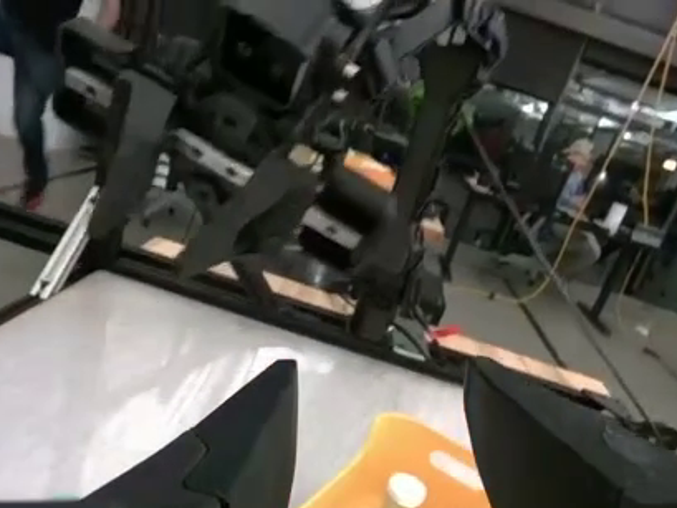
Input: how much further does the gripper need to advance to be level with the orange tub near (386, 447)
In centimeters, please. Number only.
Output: 26
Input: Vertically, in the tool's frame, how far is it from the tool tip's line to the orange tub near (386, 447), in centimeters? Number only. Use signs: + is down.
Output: +20
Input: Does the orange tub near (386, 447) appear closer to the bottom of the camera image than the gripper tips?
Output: yes
